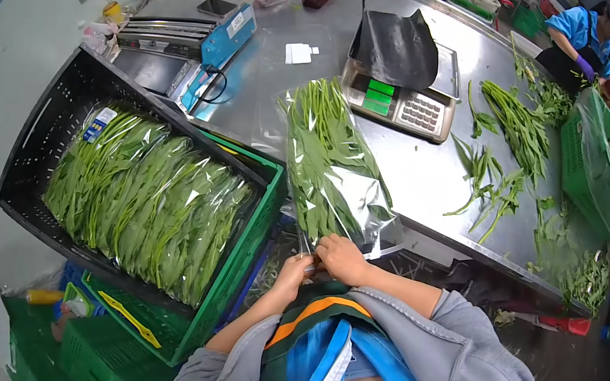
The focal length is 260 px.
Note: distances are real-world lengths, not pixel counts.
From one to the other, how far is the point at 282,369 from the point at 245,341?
0.222ft

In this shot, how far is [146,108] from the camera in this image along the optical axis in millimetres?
521

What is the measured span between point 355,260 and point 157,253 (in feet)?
1.496

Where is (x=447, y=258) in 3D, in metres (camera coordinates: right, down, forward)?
(0.602, 0.283, 0.926)

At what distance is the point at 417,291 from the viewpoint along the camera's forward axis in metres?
0.384

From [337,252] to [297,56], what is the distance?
0.661 meters

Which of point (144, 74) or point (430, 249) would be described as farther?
point (430, 249)

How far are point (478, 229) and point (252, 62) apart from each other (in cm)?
89.4

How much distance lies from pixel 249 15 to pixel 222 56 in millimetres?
191

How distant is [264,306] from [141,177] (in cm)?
39.2

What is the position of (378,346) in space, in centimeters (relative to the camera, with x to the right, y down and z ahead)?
(9.0, 18.5, 25.5)

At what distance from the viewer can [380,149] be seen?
2.232ft

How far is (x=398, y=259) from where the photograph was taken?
137.9 cm

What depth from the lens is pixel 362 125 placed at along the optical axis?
2.239ft

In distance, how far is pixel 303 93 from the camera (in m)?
0.680

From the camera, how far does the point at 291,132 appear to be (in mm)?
602

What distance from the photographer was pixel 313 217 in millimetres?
528

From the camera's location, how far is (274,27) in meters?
0.849

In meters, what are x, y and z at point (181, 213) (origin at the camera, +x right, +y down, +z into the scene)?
(-0.291, 0.054, 0.554)

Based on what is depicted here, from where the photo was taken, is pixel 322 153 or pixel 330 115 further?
pixel 330 115

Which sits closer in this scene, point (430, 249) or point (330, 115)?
point (330, 115)

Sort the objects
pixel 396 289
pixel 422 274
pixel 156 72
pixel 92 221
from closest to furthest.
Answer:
pixel 396 289, pixel 92 221, pixel 156 72, pixel 422 274

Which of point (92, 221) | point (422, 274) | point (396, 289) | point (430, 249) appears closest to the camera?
point (396, 289)
